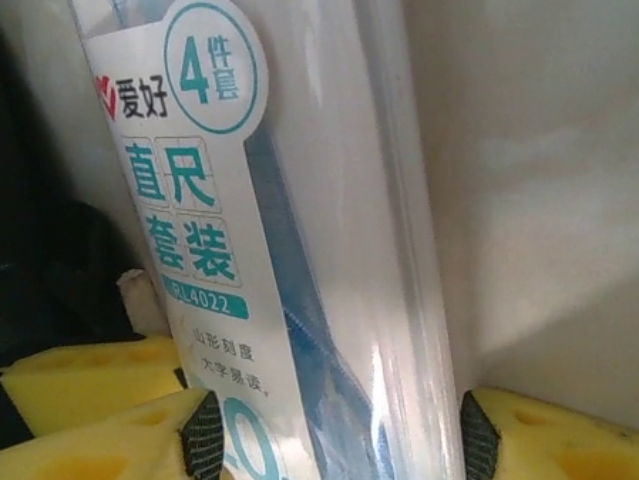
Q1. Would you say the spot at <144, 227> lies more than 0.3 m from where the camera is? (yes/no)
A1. no

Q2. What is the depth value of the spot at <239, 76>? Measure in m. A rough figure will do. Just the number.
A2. 0.08

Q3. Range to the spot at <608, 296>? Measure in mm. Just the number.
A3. 68

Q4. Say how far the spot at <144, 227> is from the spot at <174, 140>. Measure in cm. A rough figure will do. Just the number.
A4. 3

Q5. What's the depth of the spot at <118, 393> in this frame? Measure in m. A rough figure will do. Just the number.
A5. 0.15

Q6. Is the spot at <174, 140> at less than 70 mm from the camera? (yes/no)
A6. no

